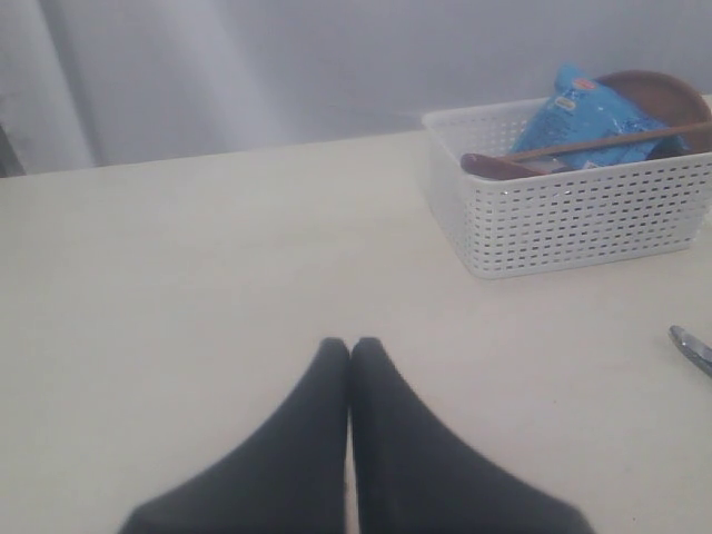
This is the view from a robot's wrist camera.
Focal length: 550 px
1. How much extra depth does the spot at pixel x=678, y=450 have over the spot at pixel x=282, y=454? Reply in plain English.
The spot at pixel x=678, y=450 is farther by 0.25 m.
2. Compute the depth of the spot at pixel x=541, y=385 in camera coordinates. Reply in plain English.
0.37 m.
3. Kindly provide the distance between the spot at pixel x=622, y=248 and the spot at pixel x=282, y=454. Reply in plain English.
roughly 0.47 m
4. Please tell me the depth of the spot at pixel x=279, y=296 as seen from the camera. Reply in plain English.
0.46 m or so.
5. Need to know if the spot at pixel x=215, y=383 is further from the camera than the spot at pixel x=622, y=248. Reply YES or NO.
NO
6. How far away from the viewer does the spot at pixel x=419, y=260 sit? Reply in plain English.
Around 0.49 m.
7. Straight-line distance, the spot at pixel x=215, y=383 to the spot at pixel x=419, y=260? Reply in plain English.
roughly 0.21 m
